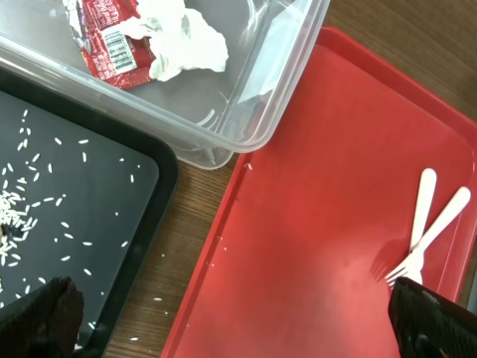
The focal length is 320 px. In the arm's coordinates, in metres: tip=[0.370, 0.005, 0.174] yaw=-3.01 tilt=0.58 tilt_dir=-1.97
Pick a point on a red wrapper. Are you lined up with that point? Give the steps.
Red wrapper: pixel (117, 59)
Going straight down, the gripper lands at: (165, 227)
Offset right in the image ≈ -0.040 m
Offset up in the image ≈ 0.130 m
Image right, in the arm's axes = (cos(yaw), sin(yaw)) = (cos(-3.01), sin(-3.01)) = (-0.991, -0.131)
Image up, in the arm's axes = (-sin(yaw), cos(yaw)) = (0.131, -0.991)
Move = offset right × image right + offset up × image up = -0.040 × (-0.991, -0.131) + 0.130 × (0.131, -0.991) = (0.057, -0.124) m
New position = tip + move = (0.370, 0.005) + (0.057, -0.124) = (0.427, -0.119) m
Distance to move = √(0.057² + (-0.124)²) = 0.136 m
Lined up (within 0.02 m)? 0.136 ≥ 0.02, so no
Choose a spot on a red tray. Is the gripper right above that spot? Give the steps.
Red tray: pixel (287, 296)
Going straight down, the gripper lands at: (165, 227)
Offset right in the image ≈ 0.116 m
Offset up in the image ≈ -0.068 m
Image right, in the arm's axes = (cos(yaw), sin(yaw)) = (cos(-3.01), sin(-3.01)) = (-0.991, -0.131)
Image up, in the arm's axes = (-sin(yaw), cos(yaw)) = (0.131, -0.991)
Move = offset right × image right + offset up × image up = 0.116 × (-0.991, -0.131) + (-0.068) × (0.131, -0.991) = (-0.124, 0.052) m
New position = tip + move = (0.370, 0.005) + (-0.124, 0.052) = (0.246, 0.057) m
Distance to move = √((-0.124)² + 0.052²) = 0.134 m
Lined up (within 0.02 m)? 0.134 ≥ 0.02, so no
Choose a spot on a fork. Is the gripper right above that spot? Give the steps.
Fork: pixel (408, 268)
Going straight down, the gripper lands at: (165, 227)
Offset right in the image ≈ 0.245 m
Offset up in the image ≈ -0.046 m
Image right, in the arm's axes = (cos(yaw), sin(yaw)) = (cos(-3.01), sin(-3.01)) = (-0.991, -0.131)
Image up, in the arm's axes = (-sin(yaw), cos(yaw)) = (0.131, -0.991)
Move = offset right × image right + offset up × image up = 0.245 × (-0.991, -0.131) + (-0.046) × (0.131, -0.991) = (-0.249, 0.013) m
New position = tip + move = (0.370, 0.005) + (-0.249, 0.013) = (0.121, 0.018) m
Distance to move = √((-0.249)² + 0.013²) = 0.249 m
Lined up (within 0.02 m)? 0.249 ≥ 0.02, so no
